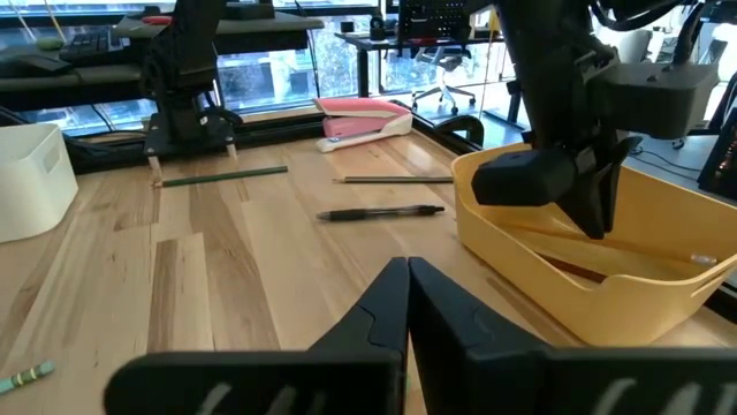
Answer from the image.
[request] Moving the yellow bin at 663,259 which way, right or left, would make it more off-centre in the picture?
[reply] right
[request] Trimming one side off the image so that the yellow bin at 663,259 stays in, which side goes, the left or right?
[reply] left
